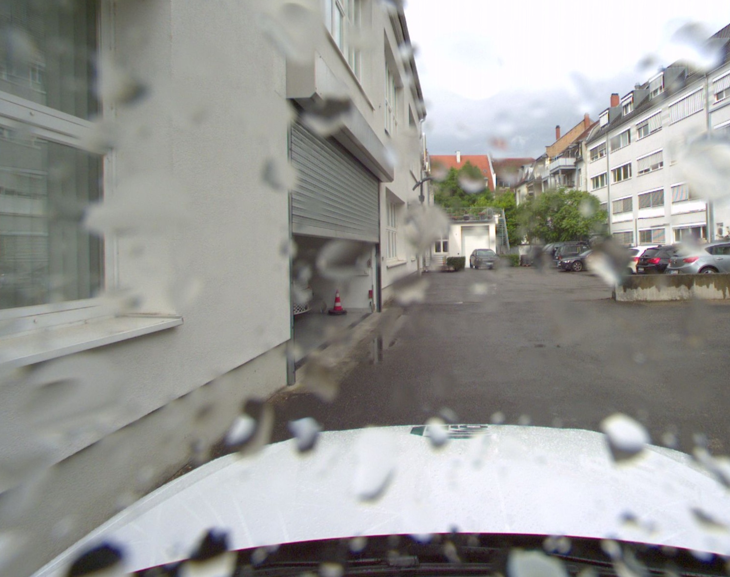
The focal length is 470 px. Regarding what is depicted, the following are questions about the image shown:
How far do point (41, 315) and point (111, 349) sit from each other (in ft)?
1.45

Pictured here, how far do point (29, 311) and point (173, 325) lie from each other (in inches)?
28.6

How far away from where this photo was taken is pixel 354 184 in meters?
9.01

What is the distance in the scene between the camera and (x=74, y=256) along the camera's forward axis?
357cm

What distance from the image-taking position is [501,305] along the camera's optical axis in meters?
11.3

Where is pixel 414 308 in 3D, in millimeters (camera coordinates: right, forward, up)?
(1318, 11916, -471)

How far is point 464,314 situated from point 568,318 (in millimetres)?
2309

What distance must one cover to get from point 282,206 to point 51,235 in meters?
2.27

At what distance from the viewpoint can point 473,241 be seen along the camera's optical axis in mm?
40467

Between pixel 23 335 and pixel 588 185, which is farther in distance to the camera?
pixel 588 185

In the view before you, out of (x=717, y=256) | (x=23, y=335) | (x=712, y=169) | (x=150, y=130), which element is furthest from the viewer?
(x=712, y=169)

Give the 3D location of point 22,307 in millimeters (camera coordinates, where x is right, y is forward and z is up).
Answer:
(-1858, 3009, -85)

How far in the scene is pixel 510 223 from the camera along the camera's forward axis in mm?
49366

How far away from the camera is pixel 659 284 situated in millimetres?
10830

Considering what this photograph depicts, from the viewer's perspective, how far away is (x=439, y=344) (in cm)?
754

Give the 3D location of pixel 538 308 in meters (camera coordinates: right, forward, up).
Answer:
(4.10, 10.65, -0.48)

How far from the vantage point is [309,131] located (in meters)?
6.22

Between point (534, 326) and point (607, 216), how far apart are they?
41.8 meters

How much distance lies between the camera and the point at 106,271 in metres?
3.61

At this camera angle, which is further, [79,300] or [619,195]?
[619,195]

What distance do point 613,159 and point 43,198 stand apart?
4779cm

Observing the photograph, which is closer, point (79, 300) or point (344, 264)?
point (79, 300)

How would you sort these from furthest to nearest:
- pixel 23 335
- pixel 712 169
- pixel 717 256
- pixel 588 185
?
pixel 588 185, pixel 712 169, pixel 717 256, pixel 23 335
